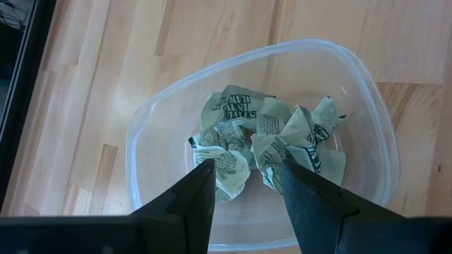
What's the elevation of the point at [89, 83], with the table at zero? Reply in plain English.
Its height is 0.0 cm.
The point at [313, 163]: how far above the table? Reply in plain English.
It's 2.0 cm up.
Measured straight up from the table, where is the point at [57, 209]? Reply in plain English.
Its height is 0.0 cm.
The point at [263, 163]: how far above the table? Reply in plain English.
It's 3.5 cm up.
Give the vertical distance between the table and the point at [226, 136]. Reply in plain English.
It's 3.1 cm up.
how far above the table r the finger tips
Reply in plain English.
The tips are 5.0 cm up.
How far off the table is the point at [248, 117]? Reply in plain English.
It's 1.9 cm up.
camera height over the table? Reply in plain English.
The camera is at 15.4 cm.
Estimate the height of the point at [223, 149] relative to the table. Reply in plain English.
Its height is 3.4 cm.
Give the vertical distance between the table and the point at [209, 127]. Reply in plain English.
Its height is 3.7 cm.
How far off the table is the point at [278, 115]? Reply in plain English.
Its height is 1.6 cm.
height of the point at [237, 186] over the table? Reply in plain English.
Its height is 3.1 cm.
